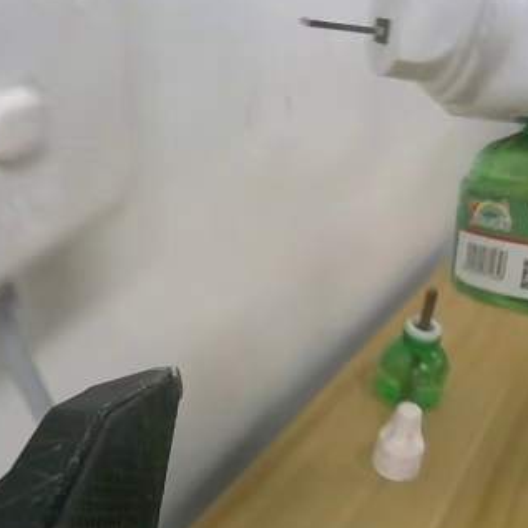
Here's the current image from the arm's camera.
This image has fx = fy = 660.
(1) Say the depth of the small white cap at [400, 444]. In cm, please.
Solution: 32
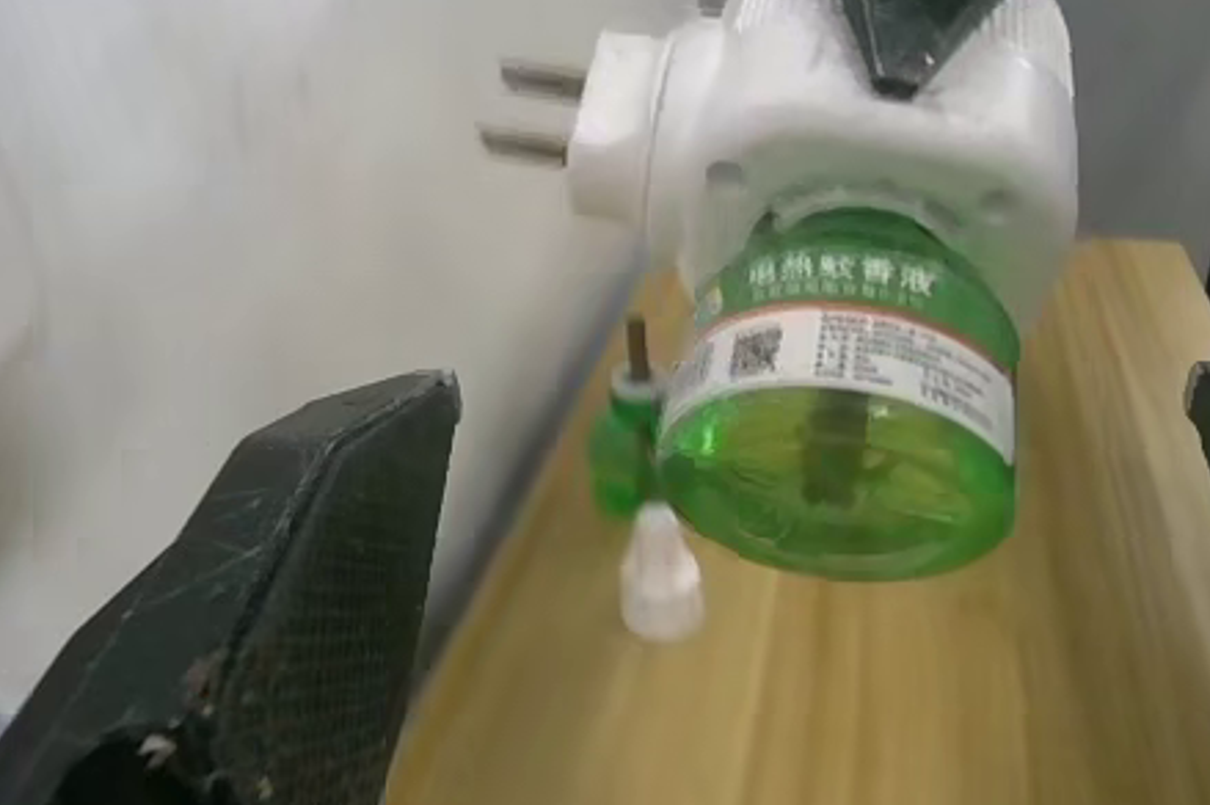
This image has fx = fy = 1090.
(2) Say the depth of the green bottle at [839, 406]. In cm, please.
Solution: 11
